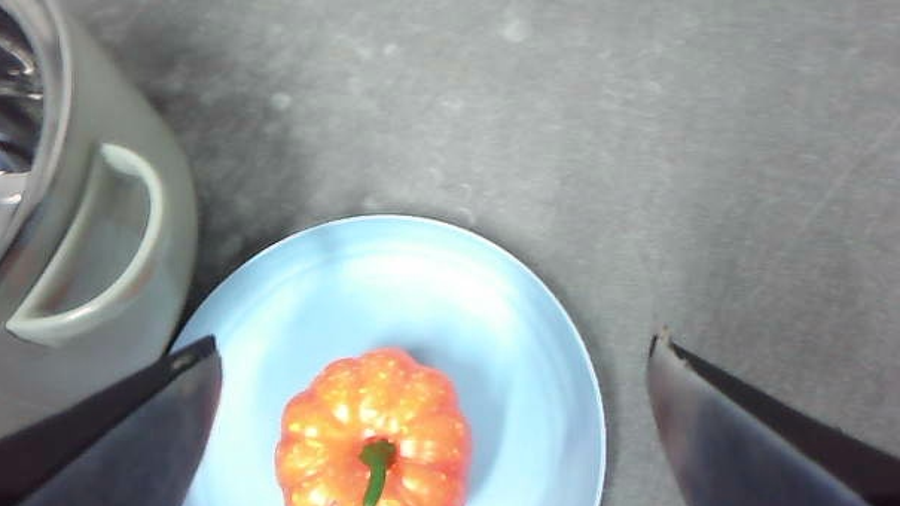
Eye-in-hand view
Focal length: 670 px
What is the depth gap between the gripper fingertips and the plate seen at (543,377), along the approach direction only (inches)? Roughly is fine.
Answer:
6 inches.
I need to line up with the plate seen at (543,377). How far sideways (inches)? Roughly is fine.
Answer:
2 inches to the right.
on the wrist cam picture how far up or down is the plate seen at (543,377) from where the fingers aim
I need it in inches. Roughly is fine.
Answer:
4 inches down.
